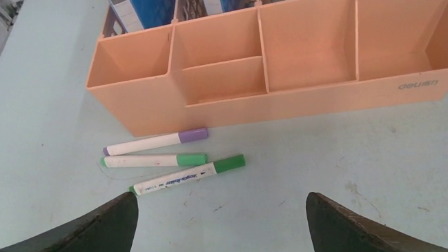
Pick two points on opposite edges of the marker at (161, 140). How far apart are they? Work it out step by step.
True span ≈ 12.3 cm
Edges: (103, 152), (208, 132)
Span in pixels = √((208 - 103)² + (152 - 132)²) = 107 px
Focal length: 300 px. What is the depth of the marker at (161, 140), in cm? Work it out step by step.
Depth = focal length × true span / span in pixels = 300 × 12.3 / 107 = 34.5 cm
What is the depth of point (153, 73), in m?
0.331
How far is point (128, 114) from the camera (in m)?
0.306
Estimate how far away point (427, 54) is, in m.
0.295
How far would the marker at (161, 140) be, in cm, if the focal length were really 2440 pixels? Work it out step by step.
Depth = focal length × true span / span in pixels = 2440 × 12.3 / 107 = 280.5 cm
